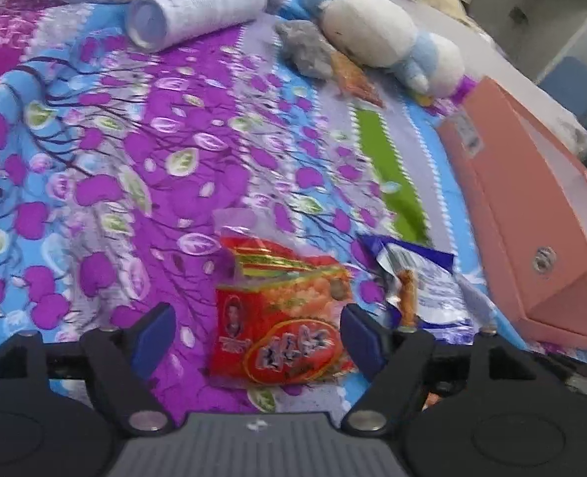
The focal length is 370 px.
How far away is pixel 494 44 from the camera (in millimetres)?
1141

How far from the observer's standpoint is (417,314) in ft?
0.81

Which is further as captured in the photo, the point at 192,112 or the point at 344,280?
the point at 192,112

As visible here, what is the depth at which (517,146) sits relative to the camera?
352mm

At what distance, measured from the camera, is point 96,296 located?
0.16 m

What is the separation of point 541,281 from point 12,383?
0.37 meters

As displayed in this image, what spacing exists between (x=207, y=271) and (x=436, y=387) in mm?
146

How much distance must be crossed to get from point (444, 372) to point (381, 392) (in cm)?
3.1

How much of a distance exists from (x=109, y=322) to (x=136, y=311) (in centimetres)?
1.4

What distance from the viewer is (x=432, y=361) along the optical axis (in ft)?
0.30

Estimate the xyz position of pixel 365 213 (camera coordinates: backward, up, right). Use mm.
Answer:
(-310, 21, 61)

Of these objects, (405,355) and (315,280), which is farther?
(315,280)

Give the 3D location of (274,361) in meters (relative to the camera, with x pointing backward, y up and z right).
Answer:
(-0.174, -0.060, -0.009)

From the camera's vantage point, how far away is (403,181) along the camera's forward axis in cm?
34.9

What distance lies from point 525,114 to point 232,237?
49.4cm

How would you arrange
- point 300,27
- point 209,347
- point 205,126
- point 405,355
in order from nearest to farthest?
point 405,355
point 209,347
point 205,126
point 300,27

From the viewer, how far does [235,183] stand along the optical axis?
0.24 m

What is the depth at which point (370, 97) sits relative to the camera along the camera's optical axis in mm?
431

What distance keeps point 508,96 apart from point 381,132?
22.3 cm

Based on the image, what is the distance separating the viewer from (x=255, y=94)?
0.34 m

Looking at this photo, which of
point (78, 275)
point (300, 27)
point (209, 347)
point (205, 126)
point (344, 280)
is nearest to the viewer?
point (78, 275)

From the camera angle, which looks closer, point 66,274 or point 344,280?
point 66,274

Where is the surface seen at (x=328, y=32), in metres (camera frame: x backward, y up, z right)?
(-0.465, 0.288, 0.055)
